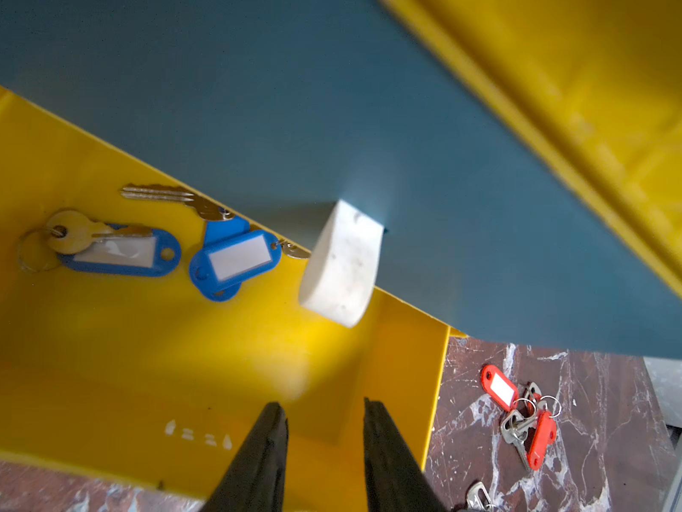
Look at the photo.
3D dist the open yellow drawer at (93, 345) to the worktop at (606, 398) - 50 cm.
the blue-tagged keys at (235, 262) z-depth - 15 cm.
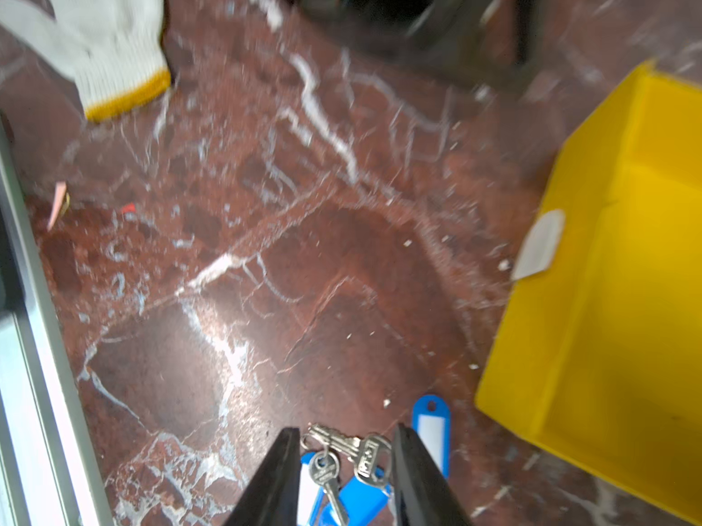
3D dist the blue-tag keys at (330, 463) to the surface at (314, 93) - 24 cm.
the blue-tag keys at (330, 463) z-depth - 19 cm.
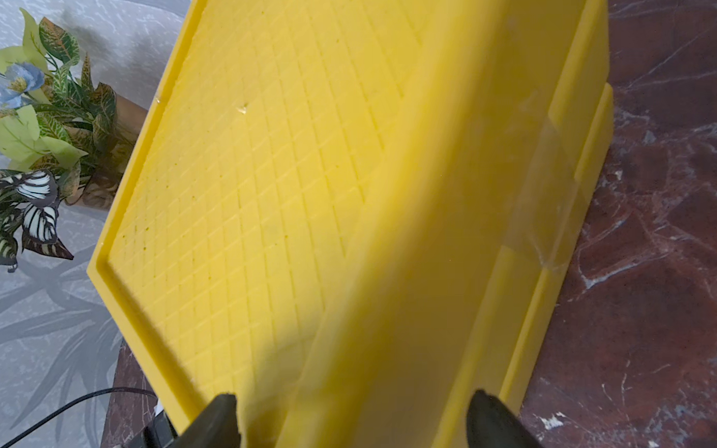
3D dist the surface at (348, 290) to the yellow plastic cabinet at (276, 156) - 6 cm.
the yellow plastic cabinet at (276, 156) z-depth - 12 cm.
